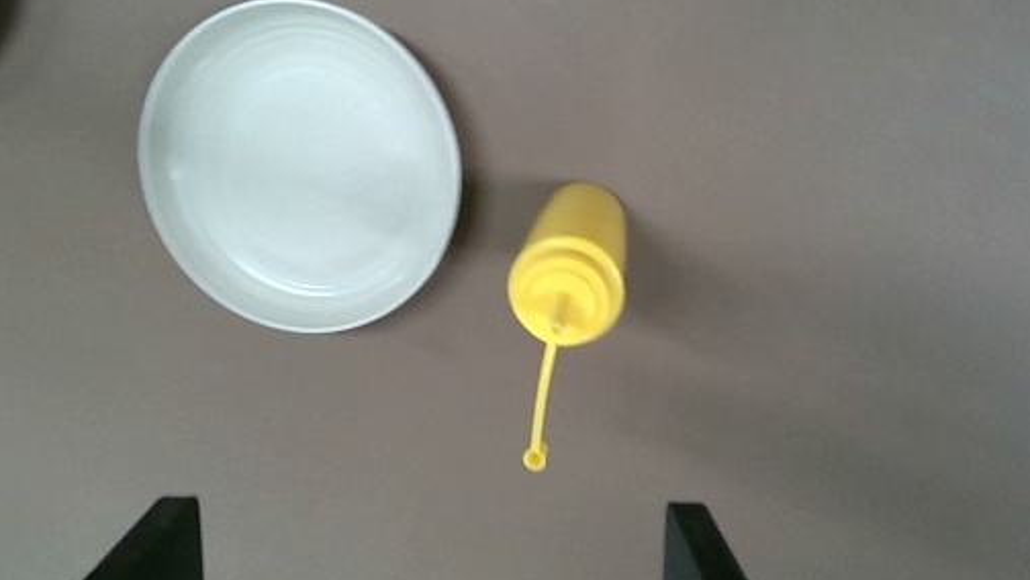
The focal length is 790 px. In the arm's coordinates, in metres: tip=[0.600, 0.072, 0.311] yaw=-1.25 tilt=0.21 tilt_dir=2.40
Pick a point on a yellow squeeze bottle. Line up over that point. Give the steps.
Yellow squeeze bottle: pixel (567, 270)
Going straight down, the gripper lands at: (536, 296)
Error right in the picture ~ 0.013 m
Error up in the picture ~ 0.009 m
Picture right, in the arm's axes = (cos(yaw), sin(yaw)) = (cos(-1.25), sin(-1.25)) = (0.315, -0.949)
Picture up, in the arm's axes = (-sin(yaw), cos(yaw)) = (0.949, 0.315)
Move = error right * picture right + error up * picture up = 0.013 * (0.315, -0.949) + 0.009 * (0.949, 0.315) = (0.013, -0.010) m
Target = tip + move = (0.600, 0.072) + (0.013, -0.010) = (0.613, 0.062) m
Distance to move = sqrt(0.013**2 + (-0.010)**2) = 0.016 m
Already lined up (within 0.02 m)? 0.016 < 0.02, so yes
